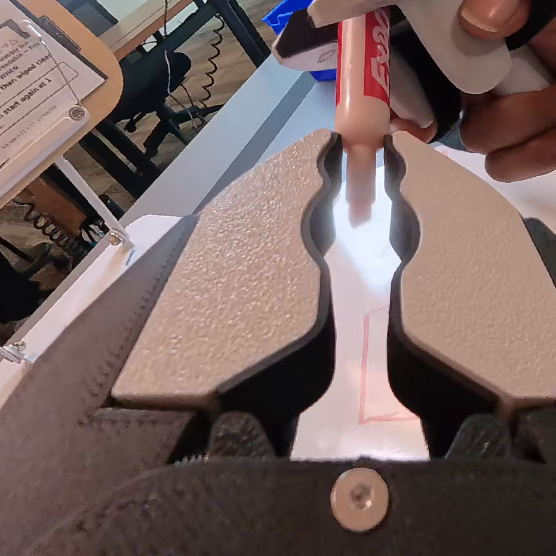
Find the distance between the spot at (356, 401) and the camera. The spot at (356, 401) sits about 28.5 cm away.
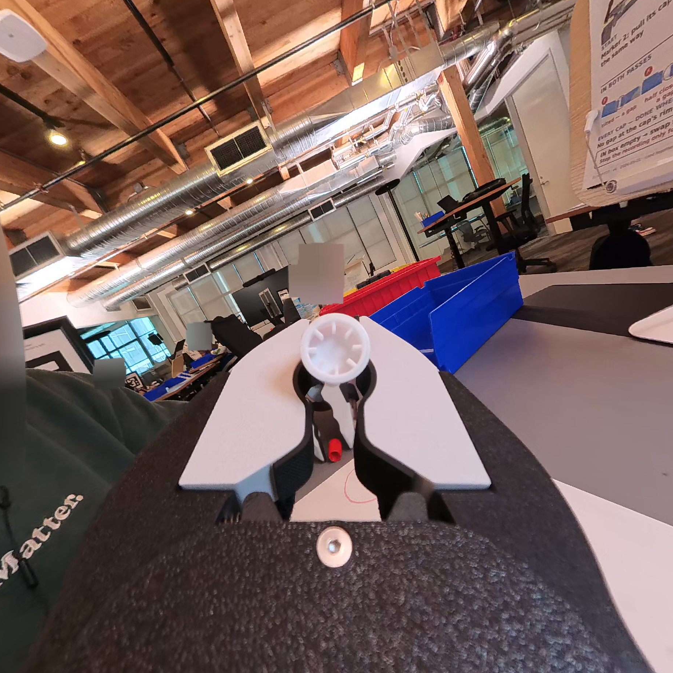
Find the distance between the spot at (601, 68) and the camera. The spot at (601, 68) sits about 30.4 cm away.
